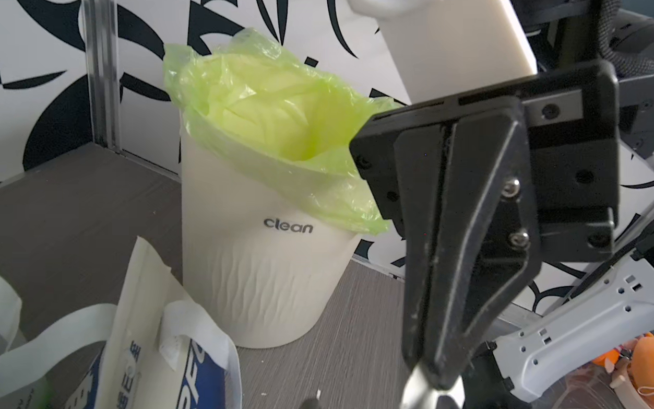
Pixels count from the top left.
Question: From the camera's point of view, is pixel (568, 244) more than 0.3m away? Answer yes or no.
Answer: No.

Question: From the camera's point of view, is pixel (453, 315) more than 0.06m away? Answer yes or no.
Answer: Yes.

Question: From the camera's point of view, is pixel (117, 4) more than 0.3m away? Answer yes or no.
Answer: Yes.

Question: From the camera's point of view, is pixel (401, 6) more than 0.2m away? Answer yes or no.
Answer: No.

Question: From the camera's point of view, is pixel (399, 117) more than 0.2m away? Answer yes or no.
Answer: No.

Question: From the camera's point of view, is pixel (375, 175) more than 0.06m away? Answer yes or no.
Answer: Yes.

